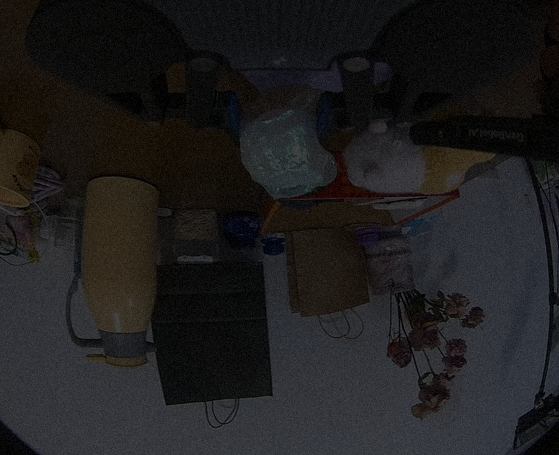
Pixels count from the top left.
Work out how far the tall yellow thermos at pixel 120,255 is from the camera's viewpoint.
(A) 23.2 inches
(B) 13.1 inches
(B)
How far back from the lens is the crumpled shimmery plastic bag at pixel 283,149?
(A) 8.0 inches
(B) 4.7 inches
(B)
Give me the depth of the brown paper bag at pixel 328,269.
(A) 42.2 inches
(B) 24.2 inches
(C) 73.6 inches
(B)
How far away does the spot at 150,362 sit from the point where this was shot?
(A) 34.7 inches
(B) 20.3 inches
(B)
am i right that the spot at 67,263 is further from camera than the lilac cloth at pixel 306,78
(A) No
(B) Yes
(B)
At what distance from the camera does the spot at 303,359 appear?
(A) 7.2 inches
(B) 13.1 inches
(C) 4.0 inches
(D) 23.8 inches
(D)
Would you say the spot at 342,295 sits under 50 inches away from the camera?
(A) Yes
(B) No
(A)
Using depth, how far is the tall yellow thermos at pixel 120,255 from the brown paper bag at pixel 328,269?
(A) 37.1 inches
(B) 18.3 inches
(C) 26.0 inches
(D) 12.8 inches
(B)
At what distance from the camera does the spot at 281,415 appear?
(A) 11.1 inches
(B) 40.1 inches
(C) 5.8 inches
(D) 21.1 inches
(D)
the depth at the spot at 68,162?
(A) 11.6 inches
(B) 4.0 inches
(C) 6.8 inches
(A)
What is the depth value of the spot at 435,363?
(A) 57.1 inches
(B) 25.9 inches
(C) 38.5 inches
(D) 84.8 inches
(B)
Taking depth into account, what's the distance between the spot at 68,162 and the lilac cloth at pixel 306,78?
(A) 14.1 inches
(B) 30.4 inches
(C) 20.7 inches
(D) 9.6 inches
(A)
